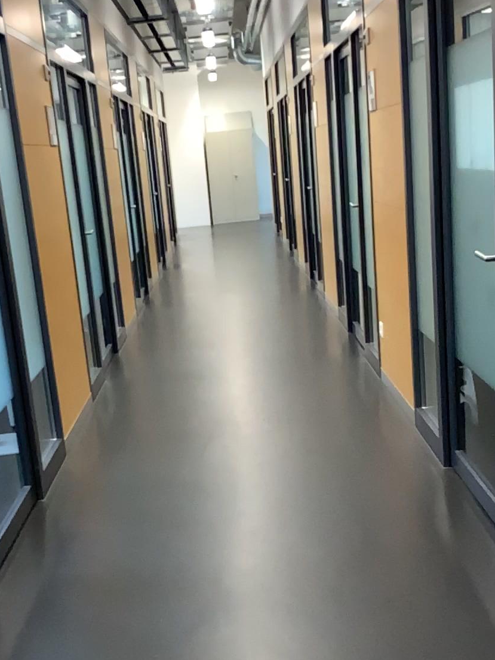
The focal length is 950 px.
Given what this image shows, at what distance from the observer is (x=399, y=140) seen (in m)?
4.64

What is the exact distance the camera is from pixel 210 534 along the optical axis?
3654 mm

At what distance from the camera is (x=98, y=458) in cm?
464

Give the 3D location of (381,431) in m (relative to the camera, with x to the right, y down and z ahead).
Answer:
(0.67, 0.51, 4.82)

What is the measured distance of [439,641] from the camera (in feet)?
9.02

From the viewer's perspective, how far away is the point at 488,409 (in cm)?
395

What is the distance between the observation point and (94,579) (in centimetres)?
333

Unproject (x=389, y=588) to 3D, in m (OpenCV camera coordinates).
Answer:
(0.47, 0.85, 3.11)

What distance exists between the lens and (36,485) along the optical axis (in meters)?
4.20

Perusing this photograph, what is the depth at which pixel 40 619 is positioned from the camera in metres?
3.06

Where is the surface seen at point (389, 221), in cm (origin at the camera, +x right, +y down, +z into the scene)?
(71, -54, 489)

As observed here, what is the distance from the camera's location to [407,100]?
4480mm
